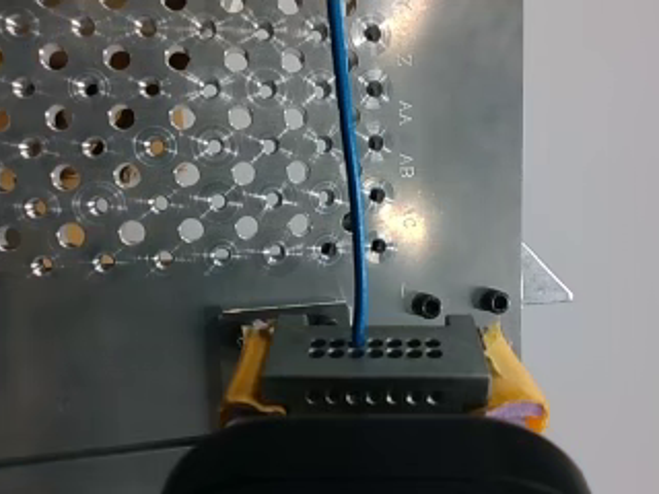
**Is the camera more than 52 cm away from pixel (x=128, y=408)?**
no

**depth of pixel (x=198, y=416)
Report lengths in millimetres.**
236 mm

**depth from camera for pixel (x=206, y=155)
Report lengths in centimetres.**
22.7 cm

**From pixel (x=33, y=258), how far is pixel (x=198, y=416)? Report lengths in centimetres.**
8.1 cm

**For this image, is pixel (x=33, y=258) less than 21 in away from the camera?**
yes

